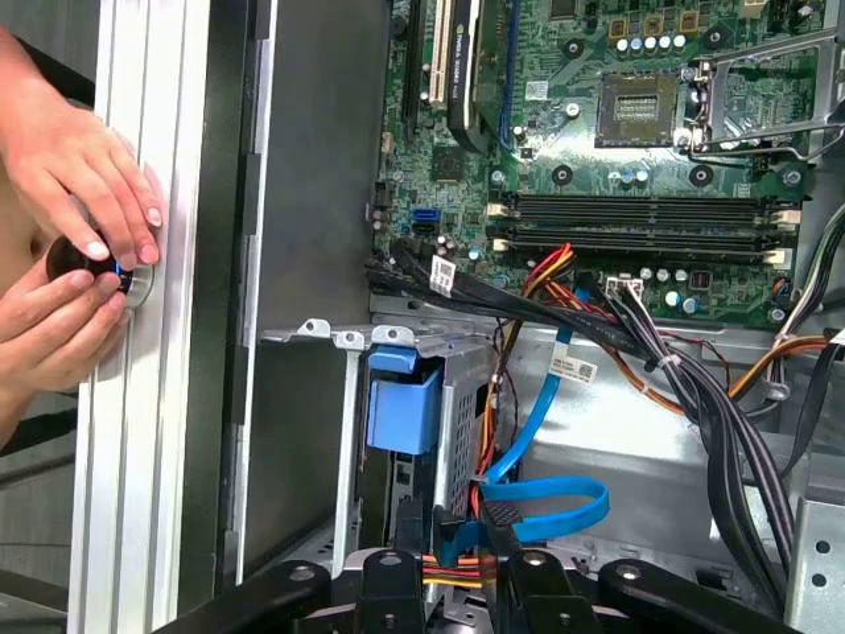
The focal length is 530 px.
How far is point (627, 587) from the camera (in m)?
0.107
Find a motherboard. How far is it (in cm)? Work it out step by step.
Position in the image: (547, 124)
Edges: (383, 127), (807, 168)
Apparent size = √((807 - 383)² + (168 - 127)²) = 426 px
True size ≈ 24.4 cm
Distance from the camera = focal length · true size / apparent size = 530 · 24.4 / 426 = 30.4 cm
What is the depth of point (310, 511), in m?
0.303
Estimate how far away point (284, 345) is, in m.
0.262
